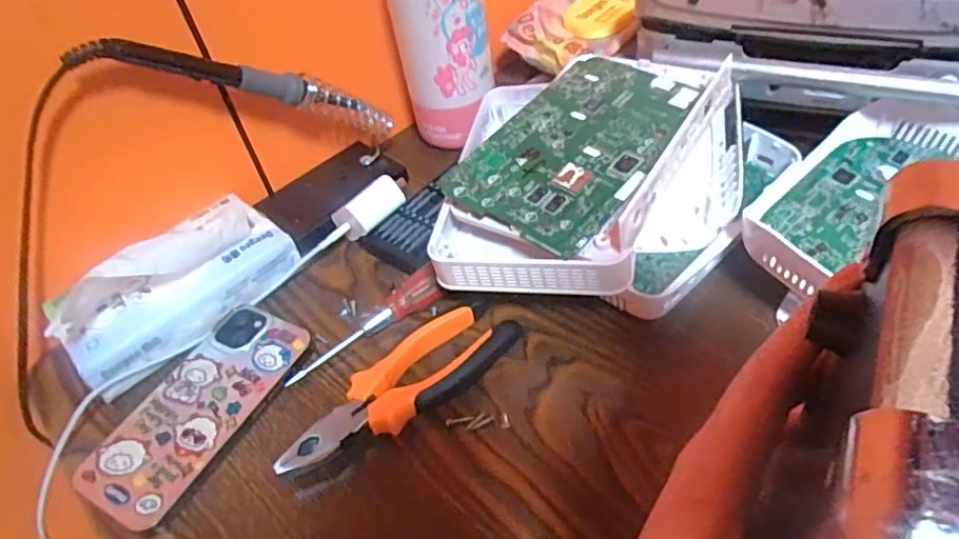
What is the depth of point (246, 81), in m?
0.422
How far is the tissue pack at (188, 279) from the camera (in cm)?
41.5
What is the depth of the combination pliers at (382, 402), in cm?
36.6
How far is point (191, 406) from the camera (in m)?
0.374
